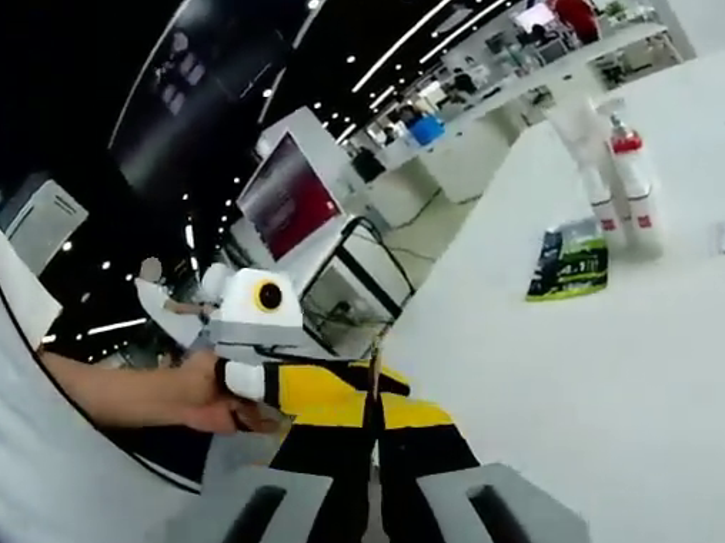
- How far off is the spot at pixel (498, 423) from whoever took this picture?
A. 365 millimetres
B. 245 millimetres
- B
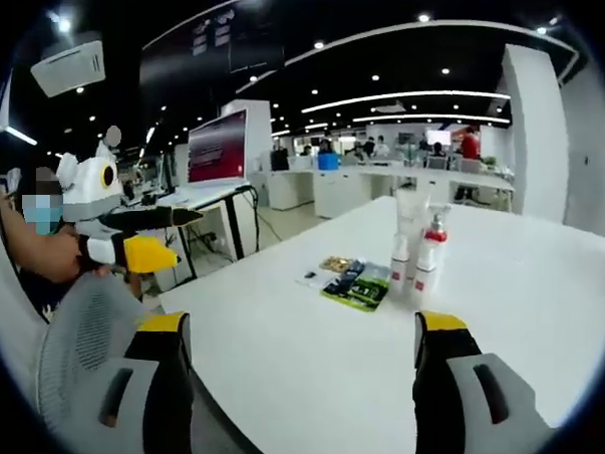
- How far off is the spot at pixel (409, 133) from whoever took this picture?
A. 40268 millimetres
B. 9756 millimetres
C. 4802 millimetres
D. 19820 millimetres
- C
